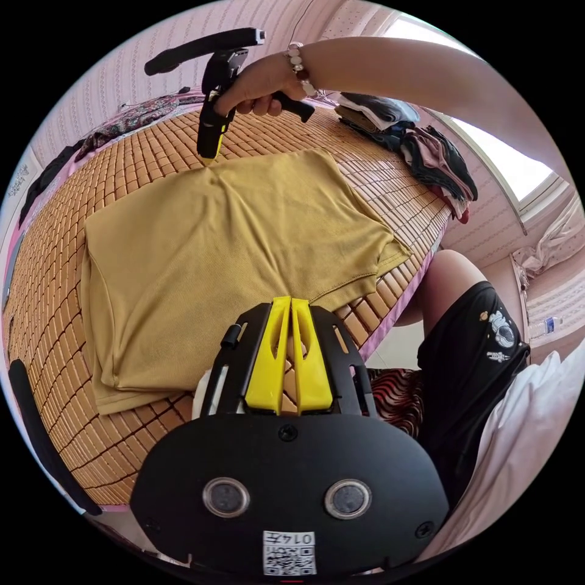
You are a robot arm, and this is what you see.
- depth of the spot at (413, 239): 30.1 cm
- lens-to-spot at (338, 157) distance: 33.9 cm
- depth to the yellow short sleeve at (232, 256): 18.7 cm
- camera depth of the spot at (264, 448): 4.0 cm
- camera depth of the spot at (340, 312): 20.2 cm
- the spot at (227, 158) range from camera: 25.0 cm
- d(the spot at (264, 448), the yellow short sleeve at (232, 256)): 18.6 cm
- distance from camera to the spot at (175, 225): 17.9 cm
